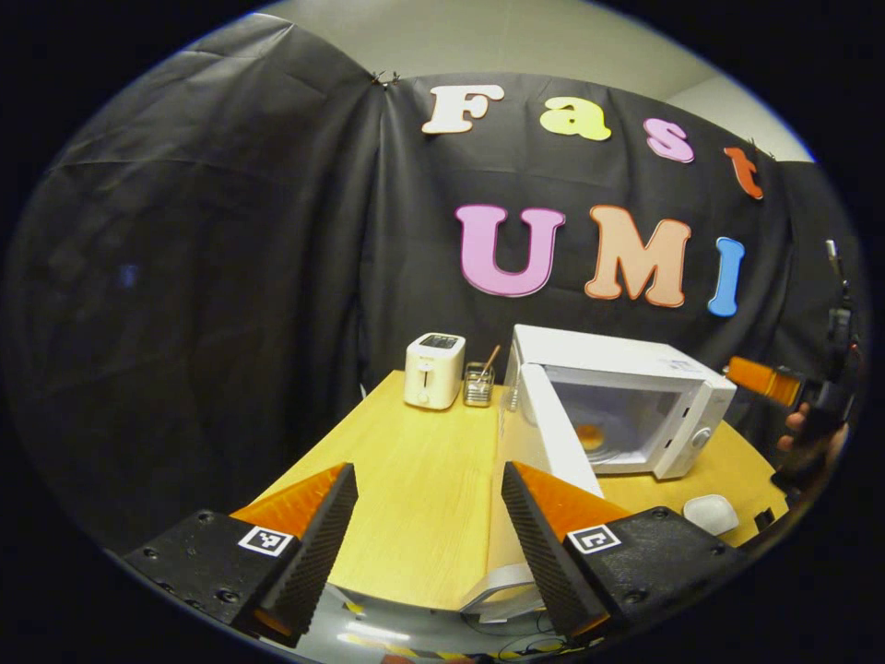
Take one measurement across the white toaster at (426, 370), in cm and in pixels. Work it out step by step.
Actual span ≈ 13.5 cm
Edges: (405, 367), (462, 375)
Span in pixels = √((462 − 405)² + (375 − 367)²) = 58 px
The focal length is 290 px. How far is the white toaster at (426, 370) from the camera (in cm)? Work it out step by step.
Depth = focal length × actual span ÷ span in pixels = 290 × 13.5 ÷ 58 = 67.5 cm
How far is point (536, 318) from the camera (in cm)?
81.2
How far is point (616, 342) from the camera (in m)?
0.53
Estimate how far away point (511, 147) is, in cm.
70.0
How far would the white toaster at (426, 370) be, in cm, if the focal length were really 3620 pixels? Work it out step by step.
Depth = focal length × actual span ÷ span in pixels = 3620 × 13.5 ÷ 58 = 842.6 cm
